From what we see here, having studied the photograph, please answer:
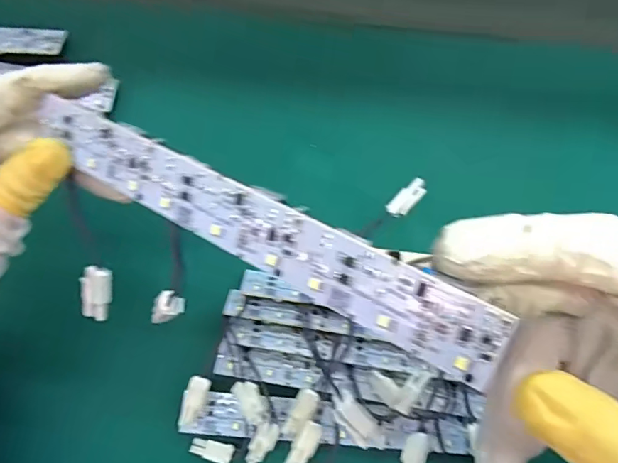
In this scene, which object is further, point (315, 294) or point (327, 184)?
point (327, 184)

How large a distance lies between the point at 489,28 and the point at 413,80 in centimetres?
9.3

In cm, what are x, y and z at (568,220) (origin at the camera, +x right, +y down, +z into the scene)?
(6.8, -0.3, 13.5)

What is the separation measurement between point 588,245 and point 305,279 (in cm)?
7.8

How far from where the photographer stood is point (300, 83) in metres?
0.515

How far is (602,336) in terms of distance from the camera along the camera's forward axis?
15.2 centimetres

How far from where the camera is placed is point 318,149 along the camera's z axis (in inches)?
20.72

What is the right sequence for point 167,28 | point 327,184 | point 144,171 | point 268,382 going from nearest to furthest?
1. point 144,171
2. point 268,382
3. point 167,28
4. point 327,184

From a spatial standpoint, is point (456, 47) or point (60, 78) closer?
point (60, 78)

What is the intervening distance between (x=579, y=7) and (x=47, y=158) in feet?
1.688

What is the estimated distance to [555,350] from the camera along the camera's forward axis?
0.161 meters

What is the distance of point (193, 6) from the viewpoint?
43.8cm

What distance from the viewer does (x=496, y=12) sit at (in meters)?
0.533

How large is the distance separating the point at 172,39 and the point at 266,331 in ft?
0.854

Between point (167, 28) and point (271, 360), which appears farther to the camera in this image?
point (167, 28)

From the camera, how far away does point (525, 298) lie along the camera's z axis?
14.8 centimetres

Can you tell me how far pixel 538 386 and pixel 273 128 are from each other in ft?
1.347

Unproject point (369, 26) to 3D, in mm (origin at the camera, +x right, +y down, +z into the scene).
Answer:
(62, -212, 534)

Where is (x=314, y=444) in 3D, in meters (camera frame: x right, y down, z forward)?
(0.003, 0.108, 0.263)

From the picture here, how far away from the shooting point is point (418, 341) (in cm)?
14.2

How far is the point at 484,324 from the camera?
0.433 ft

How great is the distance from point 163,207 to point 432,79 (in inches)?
17.06

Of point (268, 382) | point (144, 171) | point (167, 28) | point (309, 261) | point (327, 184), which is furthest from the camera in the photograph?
point (327, 184)
